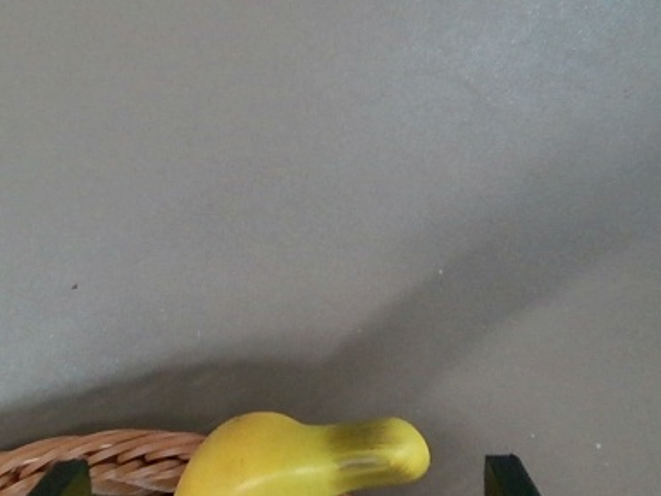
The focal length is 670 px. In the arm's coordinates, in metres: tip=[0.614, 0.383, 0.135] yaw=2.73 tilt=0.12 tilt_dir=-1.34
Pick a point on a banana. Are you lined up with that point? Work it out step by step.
Banana: at (265, 472)
Spot straight below the gripper: (297, 445)
Gap right in the image ≈ -0.009 m
Gap up in the image ≈ -0.007 m
Image right, in the arm's axes = (cos(yaw), sin(yaw)) = (cos(2.73), sin(2.73)) = (-0.916, 0.400)
Image up, in the arm's axes = (-sin(yaw), cos(yaw)) = (-0.400, -0.916)
Move = gap right * image right + gap up * image up = -0.009 * (-0.916, 0.400) + (-0.007) * (-0.400, -0.916) = (0.011, 0.003) m
Goal = tip + move = (0.614, 0.383) + (0.011, 0.003) = (0.625, 0.386) m
Length of the move = sqrt(0.011^2 + 0.003^2) = 0.011 m
Lined up (within 0.02 m)? 0.011 < 0.02, so yes
